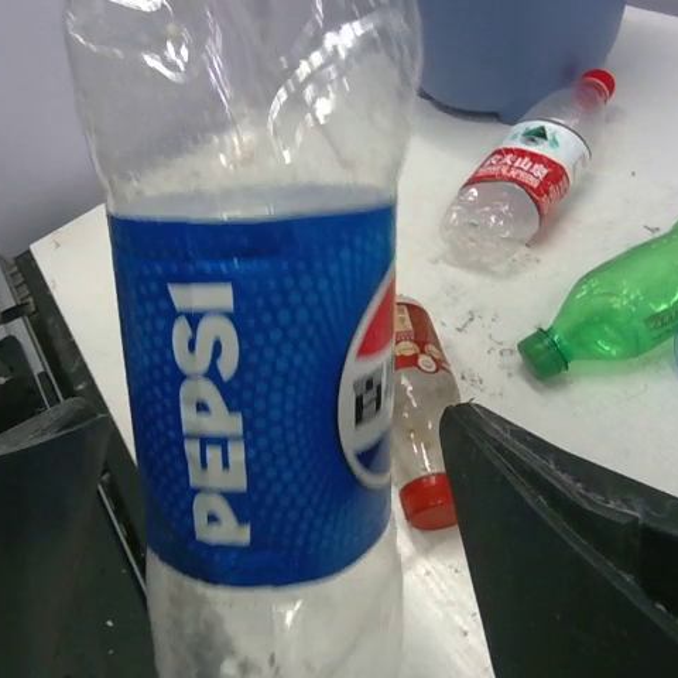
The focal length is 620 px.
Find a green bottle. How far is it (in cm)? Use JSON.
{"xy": [647, 293], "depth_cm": 36.3}
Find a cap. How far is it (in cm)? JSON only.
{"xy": [427, 500], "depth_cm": 33.2}
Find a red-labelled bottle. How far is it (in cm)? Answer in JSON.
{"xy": [427, 387], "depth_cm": 36.7}
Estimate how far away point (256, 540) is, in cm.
11.3
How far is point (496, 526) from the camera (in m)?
0.114
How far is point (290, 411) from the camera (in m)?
0.108
